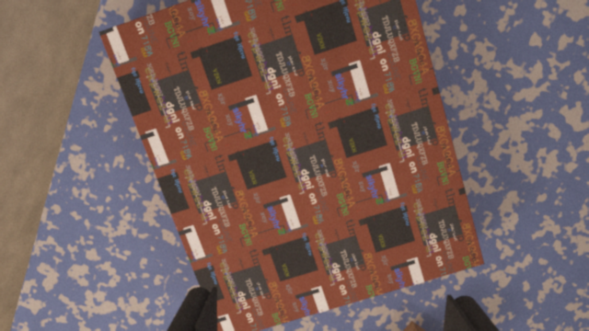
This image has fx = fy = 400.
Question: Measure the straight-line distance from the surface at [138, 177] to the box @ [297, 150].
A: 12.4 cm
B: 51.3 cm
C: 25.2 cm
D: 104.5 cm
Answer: A

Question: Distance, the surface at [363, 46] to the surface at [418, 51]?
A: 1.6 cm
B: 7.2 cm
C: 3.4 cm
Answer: C

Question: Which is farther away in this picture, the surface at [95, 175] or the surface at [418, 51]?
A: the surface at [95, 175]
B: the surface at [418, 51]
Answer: A

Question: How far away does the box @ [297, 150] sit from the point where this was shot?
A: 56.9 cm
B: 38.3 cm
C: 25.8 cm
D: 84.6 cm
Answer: C

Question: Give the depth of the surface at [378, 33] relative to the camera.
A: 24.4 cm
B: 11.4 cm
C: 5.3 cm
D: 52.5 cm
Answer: A

